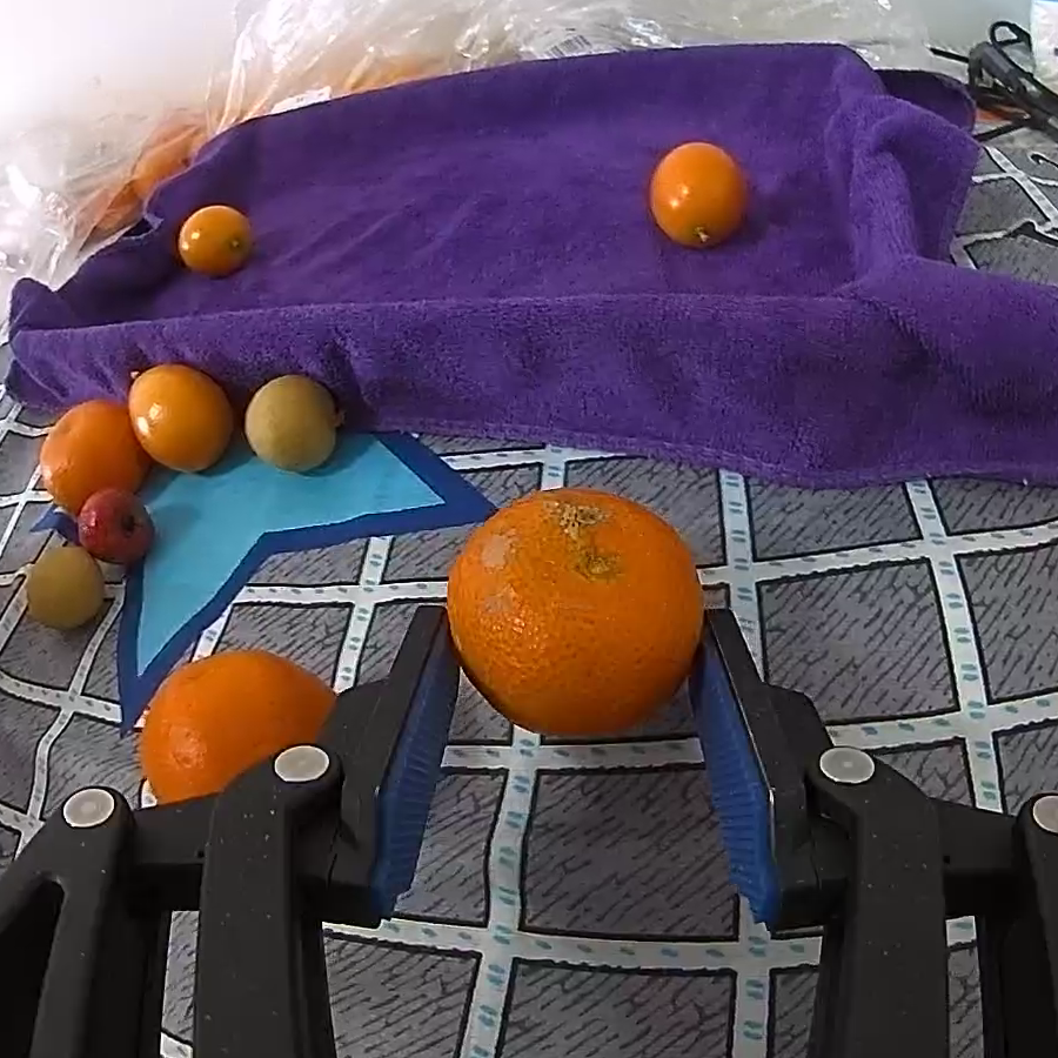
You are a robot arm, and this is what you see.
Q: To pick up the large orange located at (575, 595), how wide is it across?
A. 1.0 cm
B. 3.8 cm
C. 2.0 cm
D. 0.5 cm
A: B.
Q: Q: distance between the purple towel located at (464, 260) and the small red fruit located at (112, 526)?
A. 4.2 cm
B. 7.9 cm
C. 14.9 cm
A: C.
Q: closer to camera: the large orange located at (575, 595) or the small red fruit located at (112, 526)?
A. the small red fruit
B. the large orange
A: B.
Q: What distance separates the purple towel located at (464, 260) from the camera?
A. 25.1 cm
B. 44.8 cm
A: A.
